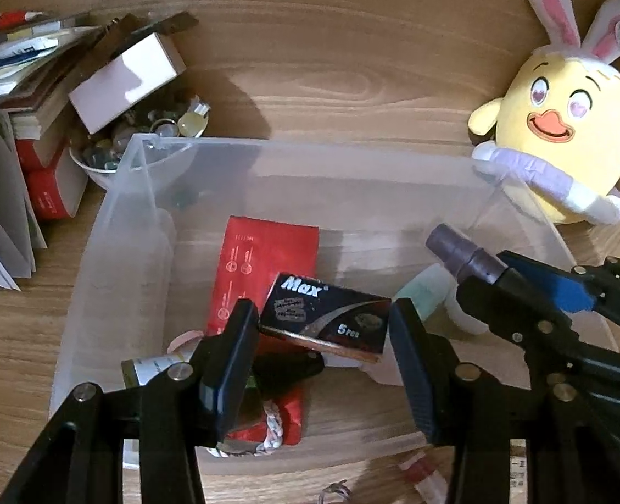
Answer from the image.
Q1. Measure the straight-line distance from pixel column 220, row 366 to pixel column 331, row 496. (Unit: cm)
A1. approx 11 cm

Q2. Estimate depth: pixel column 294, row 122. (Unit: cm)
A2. 30 cm from the camera.

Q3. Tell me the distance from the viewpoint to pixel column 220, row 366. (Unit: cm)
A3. 8 cm, roughly.

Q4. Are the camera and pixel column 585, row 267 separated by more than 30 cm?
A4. no

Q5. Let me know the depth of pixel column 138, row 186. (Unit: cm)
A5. It's about 16 cm away.

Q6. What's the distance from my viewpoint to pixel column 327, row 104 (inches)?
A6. Approximately 12 in.

